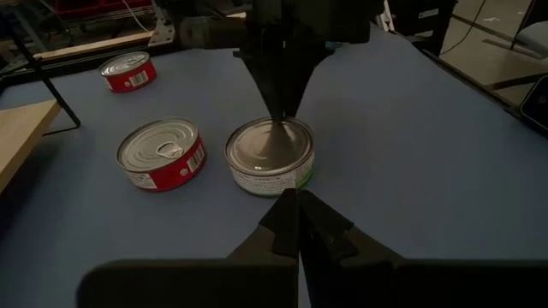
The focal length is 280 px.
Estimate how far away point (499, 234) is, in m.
0.21
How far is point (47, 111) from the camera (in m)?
0.34
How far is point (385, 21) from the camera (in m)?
0.50
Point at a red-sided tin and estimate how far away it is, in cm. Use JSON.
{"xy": [160, 154], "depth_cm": 28.2}
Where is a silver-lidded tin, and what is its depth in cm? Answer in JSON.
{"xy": [269, 151], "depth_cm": 25.4}
